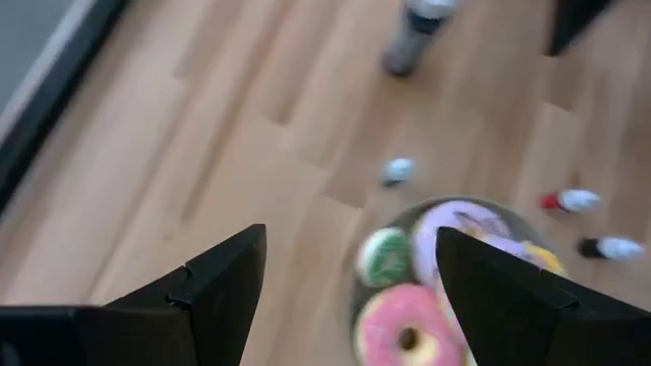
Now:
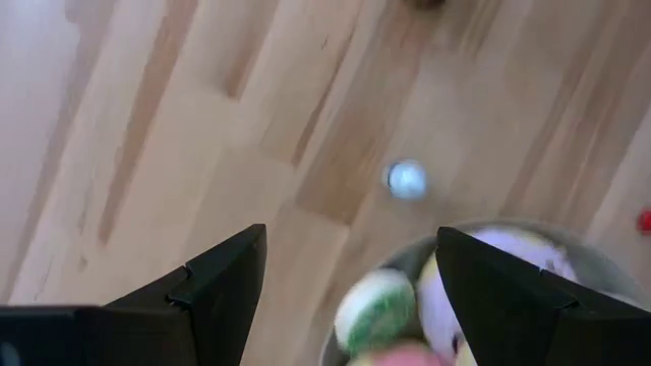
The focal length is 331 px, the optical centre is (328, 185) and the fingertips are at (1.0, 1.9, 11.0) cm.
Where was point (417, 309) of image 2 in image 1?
[411, 256]
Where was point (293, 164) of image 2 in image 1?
[322, 167]
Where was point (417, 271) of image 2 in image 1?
[409, 226]
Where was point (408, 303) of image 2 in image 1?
[405, 249]
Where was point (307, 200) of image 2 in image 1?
[332, 190]
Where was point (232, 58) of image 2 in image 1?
[282, 102]
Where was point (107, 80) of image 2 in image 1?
[197, 114]
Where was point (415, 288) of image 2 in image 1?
[409, 239]
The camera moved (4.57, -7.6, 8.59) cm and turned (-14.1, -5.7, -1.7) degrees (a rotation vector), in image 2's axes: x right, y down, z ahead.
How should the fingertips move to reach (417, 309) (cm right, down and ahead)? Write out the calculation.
Match in image 1: (411, 256)
Lens distortion: small
With the camera's turn undone = (411, 256) rotated by (14.1, 5.7, 1.7) degrees = (444, 177)
Parallax in y = 177 - 309 = -132 px
Pixels from centre = 177 - 185 = -8 px
Depth = (focal length * move down - pixels from centre * move ahead) / parallax = (331 * (-7.6) - (-8) * 8.59) / (-132) = (-2515.6 - (-68.72)) / (-132) = -2446.88 / (-132) = 18.5 cm
Right of the camera = (x - centre x) * depth / focal length = (417 - 328) * 18.5 / 331 = 5.0 cm
Down from the camera = (y - centre y) * depth / focal length = (309 - 185) * 18.5 / 331 = 6.9 cm
From the fingertips = (right, down, depth) - fingertips = (5.0, 6.9, 18.5) - (1.0, 1.9, 11.0) = (4.0, 5.0, 7.5) cm
Would the fingertips close on that exact spot? no
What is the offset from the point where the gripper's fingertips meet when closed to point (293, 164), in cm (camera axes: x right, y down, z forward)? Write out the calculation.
Match in image 1: (322, 167)
Lens distortion: small
With the camera's turn undone = (322, 167) rotated by (14.1, 5.7, 1.7) degrees = (357, 83)
Parallax in y = 83 - 164 = -81 px
Pixels from centre = 83 - 185 = -102 px
Depth = (focal length * move down - pixels from centre * move ahead) / parallax = (331 * (-7.6) - (-102) * 8.59) / (-81) = (-2515.6 - (-876.18)) / (-81) = -1639.42 / (-81) = 20.2 cm
Right of the camera = (x - centre x) * depth / focal length = (293 - 328) * 20.2 / 331 = -2.1 cm
Down from the camera = (y - centre y) * depth / focal length = (164 - 185) * 20.2 / 331 = -1.3 cm
From the fingertips = (right, down, depth) - fingertips = (-2.1, -1.3, 20.2) - (1.0, 1.9, 11.0) = (-3.1, -3.2, 9.2) cm
Would the fingertips close on that exact spot? no
